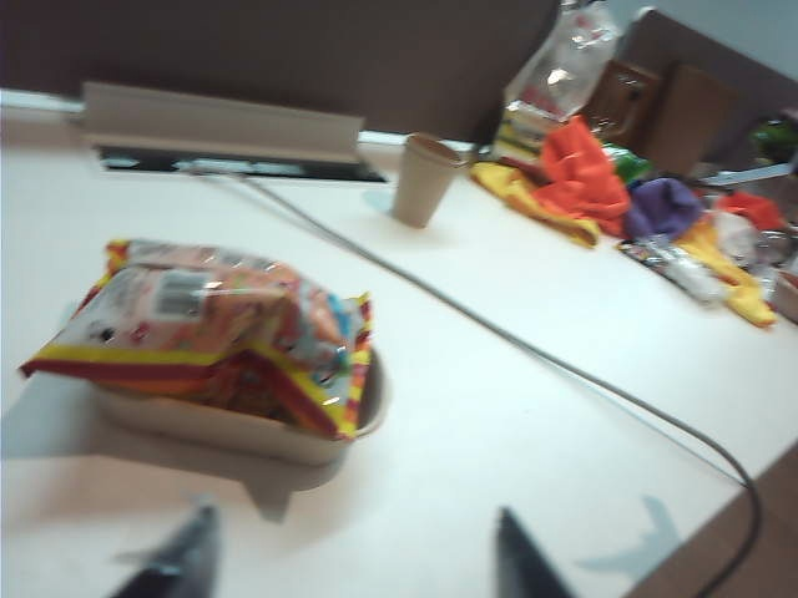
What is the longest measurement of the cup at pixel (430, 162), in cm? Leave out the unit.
11.2
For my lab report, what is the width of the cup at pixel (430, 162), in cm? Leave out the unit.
6.3
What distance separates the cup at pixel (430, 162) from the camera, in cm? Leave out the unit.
66.9
